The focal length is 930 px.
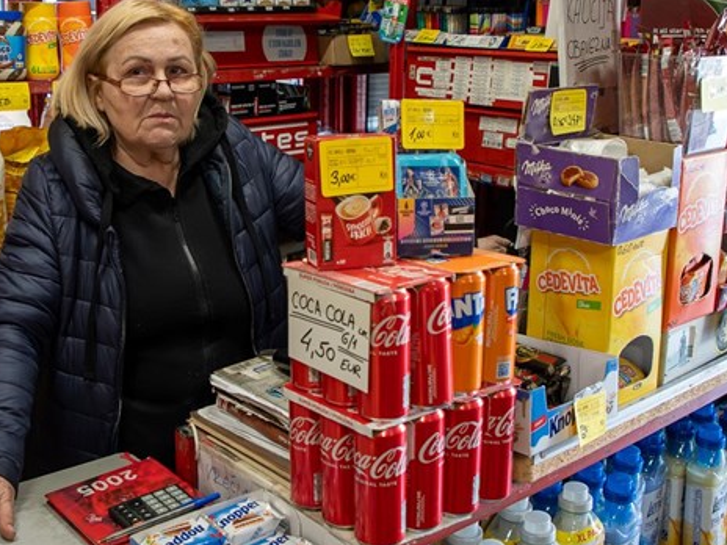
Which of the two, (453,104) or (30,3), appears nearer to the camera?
(453,104)

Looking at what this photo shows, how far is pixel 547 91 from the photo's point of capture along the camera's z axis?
5.62ft

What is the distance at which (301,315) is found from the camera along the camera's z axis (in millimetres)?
1322

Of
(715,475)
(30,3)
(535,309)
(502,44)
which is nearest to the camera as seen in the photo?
(535,309)

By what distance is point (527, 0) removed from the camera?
3.70 metres

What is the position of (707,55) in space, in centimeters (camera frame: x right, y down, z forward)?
(65, -41, 180)

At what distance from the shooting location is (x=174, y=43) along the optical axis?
2121mm

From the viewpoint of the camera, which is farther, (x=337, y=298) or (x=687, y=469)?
(x=687, y=469)

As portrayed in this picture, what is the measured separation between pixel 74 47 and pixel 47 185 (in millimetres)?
1258

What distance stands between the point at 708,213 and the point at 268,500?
103cm

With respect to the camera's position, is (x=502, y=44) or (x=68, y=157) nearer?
(x=68, y=157)

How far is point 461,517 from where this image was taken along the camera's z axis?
144 centimetres

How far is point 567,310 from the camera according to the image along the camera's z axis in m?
1.72

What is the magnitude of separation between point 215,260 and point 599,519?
1.02 metres

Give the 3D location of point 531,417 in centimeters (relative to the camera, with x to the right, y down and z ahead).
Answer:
(27, 23, 154)

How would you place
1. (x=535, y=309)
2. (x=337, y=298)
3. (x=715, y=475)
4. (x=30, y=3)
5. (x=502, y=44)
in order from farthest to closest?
(x=502, y=44)
(x=30, y=3)
(x=715, y=475)
(x=535, y=309)
(x=337, y=298)

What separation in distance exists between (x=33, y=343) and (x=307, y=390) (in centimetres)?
90

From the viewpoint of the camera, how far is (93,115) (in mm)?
2138

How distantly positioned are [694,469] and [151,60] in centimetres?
151

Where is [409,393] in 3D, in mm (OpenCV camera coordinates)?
(62, 165, 1302)

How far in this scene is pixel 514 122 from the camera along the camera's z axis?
3715 millimetres

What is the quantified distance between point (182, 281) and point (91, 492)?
685 mm

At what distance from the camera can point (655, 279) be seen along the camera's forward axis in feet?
5.81
